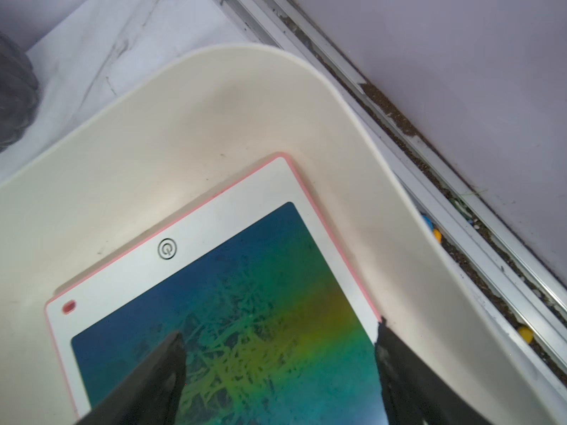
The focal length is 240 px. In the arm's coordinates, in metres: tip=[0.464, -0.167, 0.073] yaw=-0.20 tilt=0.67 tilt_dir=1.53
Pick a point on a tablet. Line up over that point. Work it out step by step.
Tablet: pixel (242, 276)
Where the gripper would land: (288, 315)
Error right in the image ≈ -0.029 m
Error up in the image ≈ 0.021 m
Image right, in the arm's axes = (cos(yaw), sin(yaw)) = (cos(-0.20), sin(-0.20)) = (0.980, -0.199)
Image up, in the arm's axes = (-sin(yaw), cos(yaw)) = (0.199, 0.980)
Move = error right * image right + error up * image up = -0.029 * (0.980, -0.199) + 0.021 * (0.199, 0.980) = (-0.024, 0.026) m
Goal = tip + move = (0.464, -0.167) + (-0.024, 0.026) = (0.440, -0.141) m
Distance to move = sqrt((-0.024)^2 + 0.026^2) = 0.035 m
Lined up to begin with (within 0.02 m)? 0.035 >= 0.02, so no
